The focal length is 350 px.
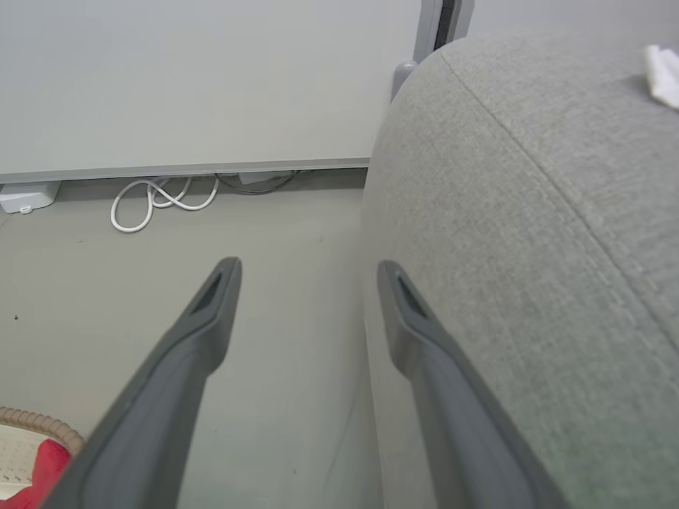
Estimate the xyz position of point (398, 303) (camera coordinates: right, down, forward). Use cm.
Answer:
(1.5, 1.3, 8.9)

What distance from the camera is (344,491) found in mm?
342

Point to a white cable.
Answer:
[160, 201]

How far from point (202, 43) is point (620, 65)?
0.495 meters

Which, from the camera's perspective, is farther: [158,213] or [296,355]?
[158,213]

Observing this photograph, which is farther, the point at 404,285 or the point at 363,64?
the point at 363,64

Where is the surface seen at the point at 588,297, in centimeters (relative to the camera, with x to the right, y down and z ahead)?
(7.0, 1.2, 10.2)

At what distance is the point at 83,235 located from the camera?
57.6cm

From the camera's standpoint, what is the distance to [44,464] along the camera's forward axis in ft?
0.717

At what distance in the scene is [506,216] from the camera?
0.137 m

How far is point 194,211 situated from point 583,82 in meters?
0.612

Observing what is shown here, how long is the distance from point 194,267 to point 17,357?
0.255 metres

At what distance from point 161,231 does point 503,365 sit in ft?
1.994

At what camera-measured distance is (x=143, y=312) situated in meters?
0.471

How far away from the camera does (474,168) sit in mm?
164

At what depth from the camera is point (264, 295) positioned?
0.507 m

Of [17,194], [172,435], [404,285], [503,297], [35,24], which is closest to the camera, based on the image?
[172,435]

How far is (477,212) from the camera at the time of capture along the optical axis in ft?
0.496
